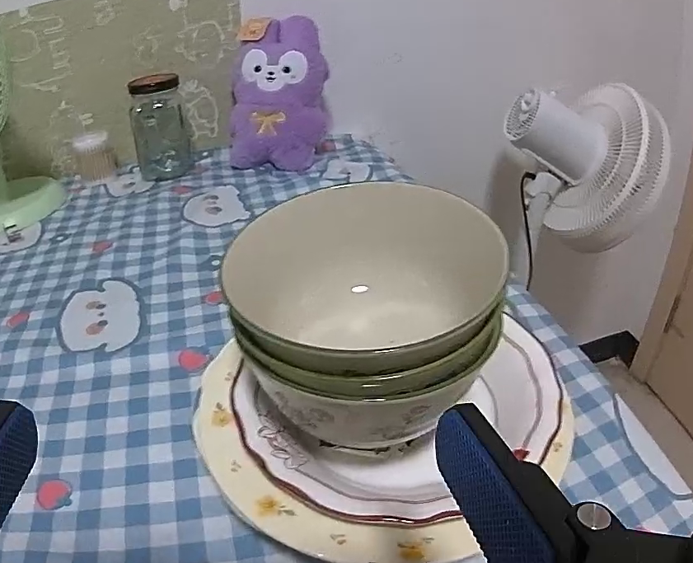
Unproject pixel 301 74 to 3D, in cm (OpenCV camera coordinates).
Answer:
(-5.2, -27.4, 63.4)

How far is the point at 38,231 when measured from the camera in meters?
0.537

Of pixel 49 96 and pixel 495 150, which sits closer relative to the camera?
pixel 49 96

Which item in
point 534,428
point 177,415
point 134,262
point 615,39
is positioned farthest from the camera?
point 615,39

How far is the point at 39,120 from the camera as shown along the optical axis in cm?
63.3

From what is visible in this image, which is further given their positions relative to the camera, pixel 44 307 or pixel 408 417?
pixel 44 307

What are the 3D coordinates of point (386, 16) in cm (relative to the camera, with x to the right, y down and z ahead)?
(8.0, -40.9, 71.8)

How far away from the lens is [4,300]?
409mm

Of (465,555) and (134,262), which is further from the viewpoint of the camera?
(134,262)

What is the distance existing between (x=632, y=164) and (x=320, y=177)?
1.522ft

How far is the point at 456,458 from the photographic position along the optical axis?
0.110m

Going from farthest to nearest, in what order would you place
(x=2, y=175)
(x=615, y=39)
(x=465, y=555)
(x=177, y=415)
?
(x=615, y=39) → (x=2, y=175) → (x=177, y=415) → (x=465, y=555)

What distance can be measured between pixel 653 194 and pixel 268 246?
651 mm

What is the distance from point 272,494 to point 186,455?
0.090 meters

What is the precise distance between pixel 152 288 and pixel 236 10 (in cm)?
45.9

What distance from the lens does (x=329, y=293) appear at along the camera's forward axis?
0.865 ft

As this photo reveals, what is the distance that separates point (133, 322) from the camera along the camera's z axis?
1.273 ft

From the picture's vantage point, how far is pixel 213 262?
470mm

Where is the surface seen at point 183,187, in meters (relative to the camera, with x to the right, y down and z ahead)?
(-0.208, -0.122, 0.624)

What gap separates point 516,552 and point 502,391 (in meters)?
0.202

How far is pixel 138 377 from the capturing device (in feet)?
1.100

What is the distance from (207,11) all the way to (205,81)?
0.107 meters

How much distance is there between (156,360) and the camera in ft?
1.147
